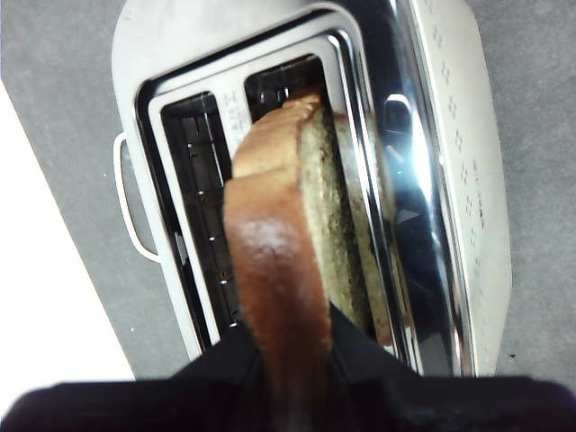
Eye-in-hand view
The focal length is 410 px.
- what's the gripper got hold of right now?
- a slice of bread
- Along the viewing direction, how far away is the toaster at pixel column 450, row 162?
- 0.147 metres
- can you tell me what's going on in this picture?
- a robot gripper is seen from above with a slice of bread at one slot of a white and silver two-slot toaster.
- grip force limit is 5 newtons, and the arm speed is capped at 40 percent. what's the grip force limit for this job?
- the grip force limit is 5 newtons.
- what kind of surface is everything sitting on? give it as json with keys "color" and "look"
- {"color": "grey", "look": "flat, slightly mottled"}
